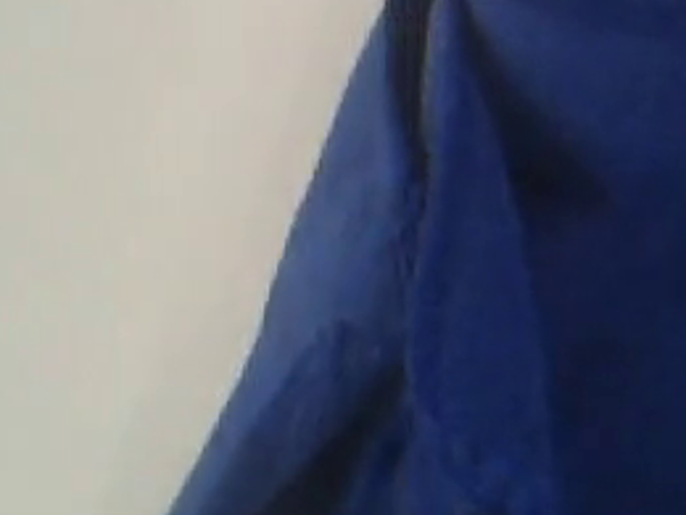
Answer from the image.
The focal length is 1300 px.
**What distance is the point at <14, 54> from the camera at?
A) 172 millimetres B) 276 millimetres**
B

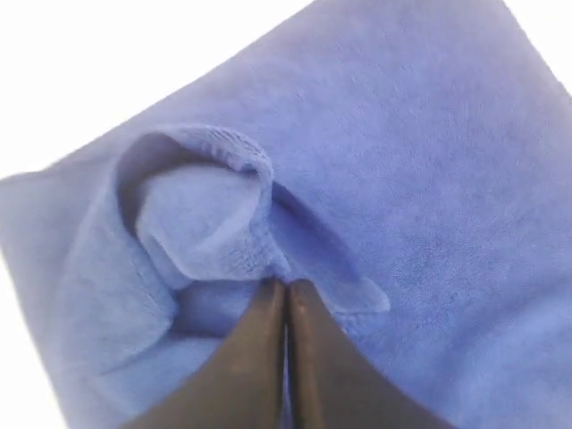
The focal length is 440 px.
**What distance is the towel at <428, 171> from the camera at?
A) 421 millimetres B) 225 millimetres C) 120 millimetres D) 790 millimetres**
B

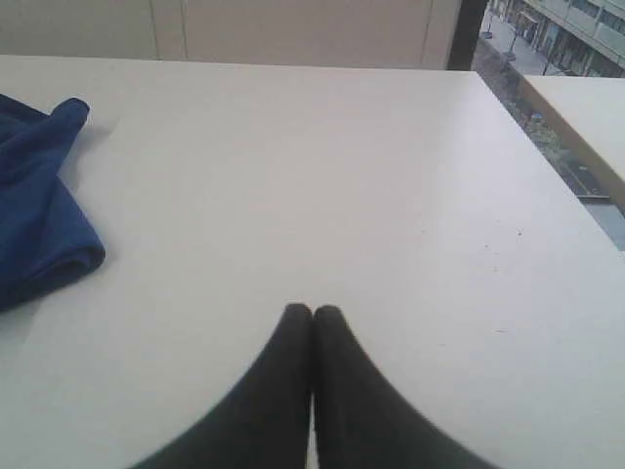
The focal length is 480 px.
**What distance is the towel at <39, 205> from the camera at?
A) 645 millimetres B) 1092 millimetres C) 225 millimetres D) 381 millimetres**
D

